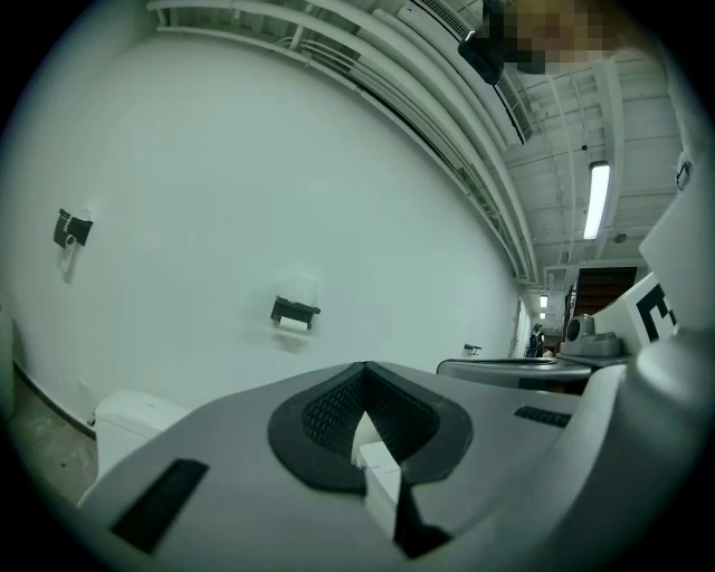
<question>Compare the spot at pixel (445,333) with the spot at pixel (212,285): which one is closer to the camera?
1) the spot at pixel (445,333)
2) the spot at pixel (212,285)</question>
<answer>2</answer>
<question>Compare the spot at pixel (323,294) with the spot at pixel (210,272): which one is closer to the camera?
1) the spot at pixel (323,294)
2) the spot at pixel (210,272)</question>
<answer>2</answer>
<question>Looking at this photo, what's the depth of the spot at pixel (215,341)?
1) 0.502 metres
2) 0.852 metres</question>
<answer>1</answer>
<question>Report the point-to-point distance between the spot at pixel (215,341) and the spot at pixel (257,213).
1) 0.299 metres
2) 0.171 metres
3) 0.907 metres
4) 0.520 metres</question>
<answer>4</answer>
